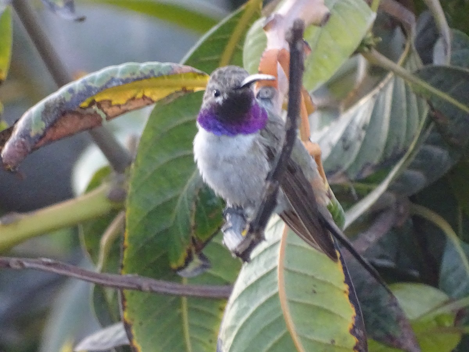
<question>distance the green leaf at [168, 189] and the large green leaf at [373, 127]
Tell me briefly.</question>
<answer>Roughly 2.7 inches in a straight line.</answer>
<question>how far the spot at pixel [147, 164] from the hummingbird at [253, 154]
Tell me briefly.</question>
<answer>Somewhere around 1.5 inches.</answer>
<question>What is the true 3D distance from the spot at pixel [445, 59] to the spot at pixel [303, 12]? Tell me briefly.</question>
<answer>~3.2 inches</answer>
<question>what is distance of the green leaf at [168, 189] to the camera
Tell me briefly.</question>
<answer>Close to 9.6 inches.</answer>
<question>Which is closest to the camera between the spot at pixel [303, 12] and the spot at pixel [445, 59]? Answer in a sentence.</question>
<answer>The nearer one is the spot at pixel [303, 12].</answer>
